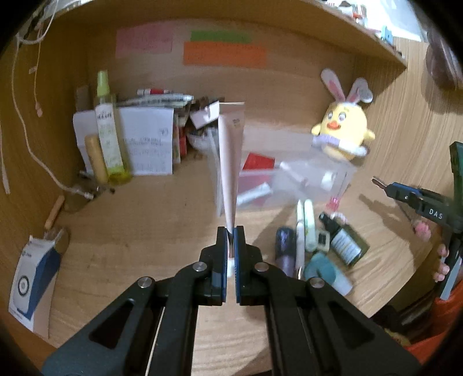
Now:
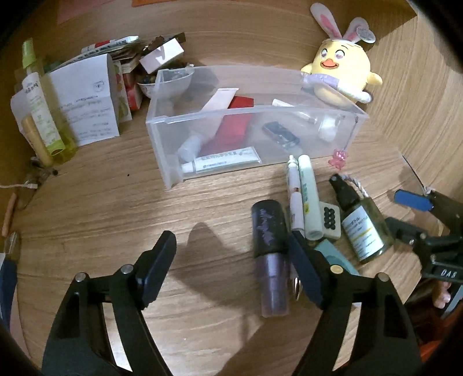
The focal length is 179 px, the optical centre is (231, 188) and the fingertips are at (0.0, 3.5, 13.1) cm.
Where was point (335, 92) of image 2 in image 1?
[337, 151]
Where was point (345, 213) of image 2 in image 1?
[332, 236]
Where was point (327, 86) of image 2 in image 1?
[330, 146]
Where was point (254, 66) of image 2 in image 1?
[277, 132]
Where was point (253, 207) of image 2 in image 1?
[275, 230]
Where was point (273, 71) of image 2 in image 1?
[291, 135]
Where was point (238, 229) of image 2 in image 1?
[263, 244]
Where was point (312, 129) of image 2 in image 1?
[315, 182]
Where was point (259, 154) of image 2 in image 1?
[278, 198]
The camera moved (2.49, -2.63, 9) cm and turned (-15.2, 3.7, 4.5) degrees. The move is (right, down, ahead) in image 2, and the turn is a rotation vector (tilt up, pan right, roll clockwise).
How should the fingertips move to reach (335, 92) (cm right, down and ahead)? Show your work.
In image 1: (337, 151)
Lens distortion: too large to triangulate
Depth ≈ 21.3 cm
Right of the camera ≈ 16.1 cm
Down from the camera ≈ -14.8 cm
Offset = (right, down, depth) - fingertips = (16.1, -14.8, 21.3) - (0.0, 3.5, 13.1) = (16.1, -18.3, 8.2) cm
Would closing now pinch that exact spot? no
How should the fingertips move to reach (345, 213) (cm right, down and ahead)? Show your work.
In image 1: (332, 236)
Lens distortion: too large to triangulate
Depth ≈ 14.5 cm
Right of the camera ≈ 10.8 cm
Down from the camera ≈ 2.4 cm
Offset = (right, down, depth) - fingertips = (10.8, 2.4, 14.5) - (0.0, 3.5, 13.1) = (10.8, -1.1, 1.4) cm
Would closing now pinch that exact spot? no
